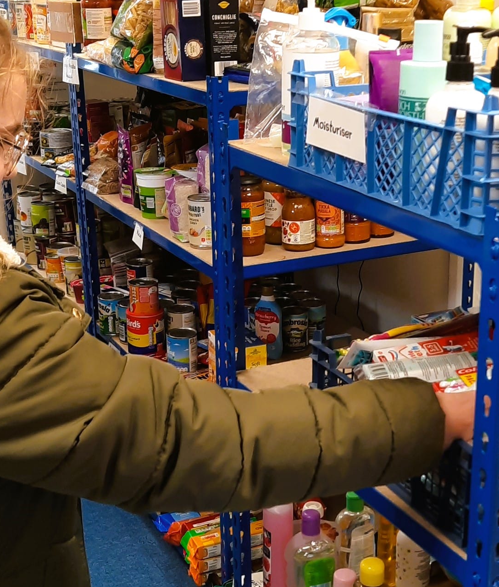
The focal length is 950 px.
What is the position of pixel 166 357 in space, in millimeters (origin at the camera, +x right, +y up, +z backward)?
(-262, -202, -2990)

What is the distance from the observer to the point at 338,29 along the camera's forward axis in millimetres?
1359

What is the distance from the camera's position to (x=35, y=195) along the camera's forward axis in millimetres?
4164

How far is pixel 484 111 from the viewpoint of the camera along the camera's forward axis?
0.91 metres

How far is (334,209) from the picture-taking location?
7.78 feet

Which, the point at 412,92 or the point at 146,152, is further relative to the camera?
the point at 146,152

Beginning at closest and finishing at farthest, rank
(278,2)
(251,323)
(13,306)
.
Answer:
1. (13,306)
2. (278,2)
3. (251,323)

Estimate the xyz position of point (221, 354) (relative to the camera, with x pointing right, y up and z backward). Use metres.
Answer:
(-0.06, -0.12, -1.89)

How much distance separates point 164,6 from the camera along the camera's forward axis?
2.32 m

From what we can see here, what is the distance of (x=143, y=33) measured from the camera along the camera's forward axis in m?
2.55

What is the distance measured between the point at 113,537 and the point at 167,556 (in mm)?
220

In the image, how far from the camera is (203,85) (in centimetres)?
226

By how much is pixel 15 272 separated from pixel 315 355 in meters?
0.52

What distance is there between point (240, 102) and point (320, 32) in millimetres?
768

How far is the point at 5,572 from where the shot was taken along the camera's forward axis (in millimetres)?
1054

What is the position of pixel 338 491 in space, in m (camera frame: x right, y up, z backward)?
(0.09, -0.21, -1.00)

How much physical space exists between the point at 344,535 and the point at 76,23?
212 cm

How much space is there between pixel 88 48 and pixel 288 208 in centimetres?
103

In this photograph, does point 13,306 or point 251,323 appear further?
point 251,323

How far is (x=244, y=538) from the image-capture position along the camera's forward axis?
1754mm

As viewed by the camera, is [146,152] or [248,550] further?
[146,152]

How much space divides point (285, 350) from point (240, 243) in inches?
39.7

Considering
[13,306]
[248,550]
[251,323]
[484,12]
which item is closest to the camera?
[13,306]
